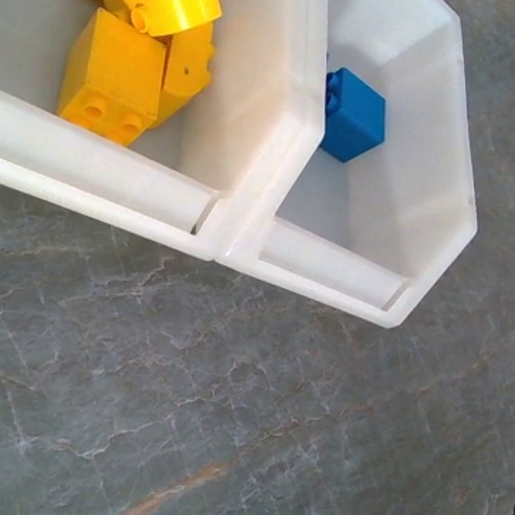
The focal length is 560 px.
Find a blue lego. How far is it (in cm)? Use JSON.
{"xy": [356, 108], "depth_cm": 31.6}
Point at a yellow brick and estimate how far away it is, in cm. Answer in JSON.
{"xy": [114, 68], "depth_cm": 21.8}
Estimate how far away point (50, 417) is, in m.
0.208
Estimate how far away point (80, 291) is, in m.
0.227
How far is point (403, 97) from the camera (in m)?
0.330
